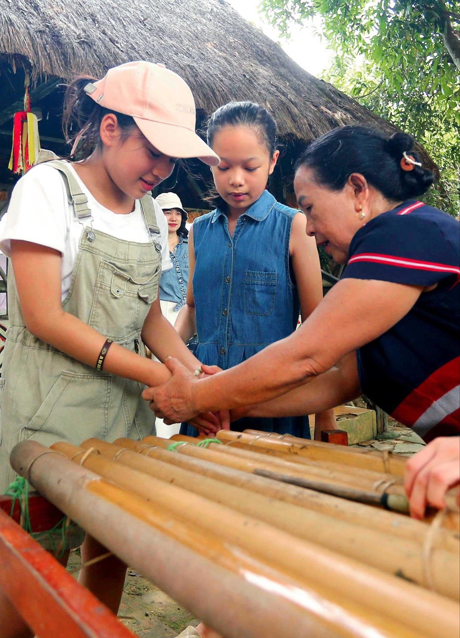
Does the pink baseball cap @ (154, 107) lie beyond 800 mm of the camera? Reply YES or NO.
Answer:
YES
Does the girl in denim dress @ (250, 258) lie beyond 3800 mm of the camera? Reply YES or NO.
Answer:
NO
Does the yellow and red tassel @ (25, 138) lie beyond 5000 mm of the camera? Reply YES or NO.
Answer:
NO
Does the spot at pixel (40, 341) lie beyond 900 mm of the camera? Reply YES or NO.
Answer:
YES
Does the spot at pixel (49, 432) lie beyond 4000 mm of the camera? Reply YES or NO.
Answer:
NO
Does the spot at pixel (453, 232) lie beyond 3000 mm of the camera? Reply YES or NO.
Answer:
NO
